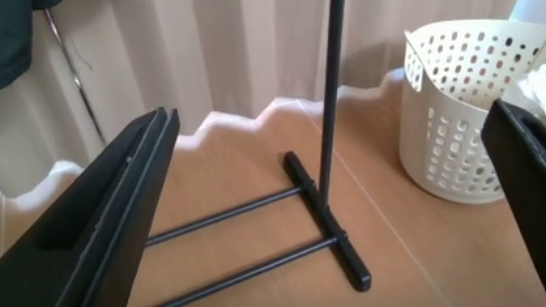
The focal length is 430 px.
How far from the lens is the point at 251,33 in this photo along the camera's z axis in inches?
43.33

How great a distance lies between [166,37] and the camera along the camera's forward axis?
1014 mm

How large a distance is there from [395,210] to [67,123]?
814mm

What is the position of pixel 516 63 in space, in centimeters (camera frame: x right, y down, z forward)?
(64.5, -23.8, 107.3)

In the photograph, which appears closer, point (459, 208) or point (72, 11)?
point (72, 11)

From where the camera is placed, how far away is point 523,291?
0.89 m

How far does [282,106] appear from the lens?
4.429 ft

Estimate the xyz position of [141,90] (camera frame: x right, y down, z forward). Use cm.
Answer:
(-33.4, -16.2, 111.5)

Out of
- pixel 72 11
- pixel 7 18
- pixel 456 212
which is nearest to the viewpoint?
pixel 7 18

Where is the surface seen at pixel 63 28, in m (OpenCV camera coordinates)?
(-0.420, -0.253, 0.872)

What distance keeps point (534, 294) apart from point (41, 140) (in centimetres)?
119.5

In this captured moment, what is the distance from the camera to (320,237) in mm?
1016

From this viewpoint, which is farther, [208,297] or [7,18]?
[208,297]

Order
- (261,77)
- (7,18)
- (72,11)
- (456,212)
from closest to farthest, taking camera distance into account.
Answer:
1. (7,18)
2. (72,11)
3. (456,212)
4. (261,77)

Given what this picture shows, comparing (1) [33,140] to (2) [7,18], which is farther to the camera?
(1) [33,140]

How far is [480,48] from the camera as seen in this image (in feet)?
3.62

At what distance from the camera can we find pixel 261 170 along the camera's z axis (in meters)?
1.17

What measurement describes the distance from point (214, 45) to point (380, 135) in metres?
0.54

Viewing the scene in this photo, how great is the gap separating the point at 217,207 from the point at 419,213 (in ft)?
1.67

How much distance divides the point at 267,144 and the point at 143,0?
51.2 centimetres

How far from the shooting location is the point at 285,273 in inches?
37.68

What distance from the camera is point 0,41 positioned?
46.6cm

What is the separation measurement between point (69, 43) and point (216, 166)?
473 millimetres
